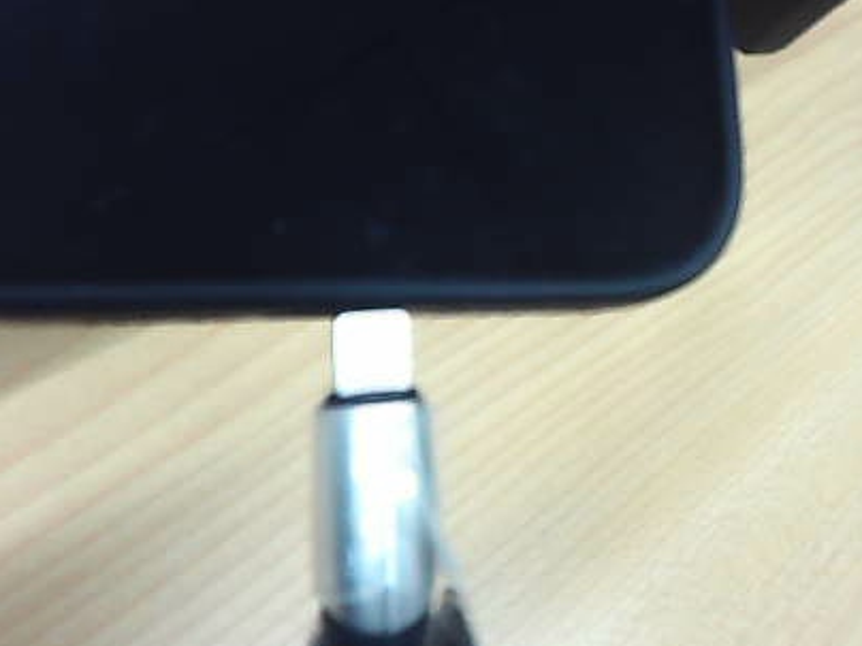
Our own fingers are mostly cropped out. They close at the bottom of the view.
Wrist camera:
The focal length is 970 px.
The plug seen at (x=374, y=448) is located 2.4cm from the end effector's fingertips.
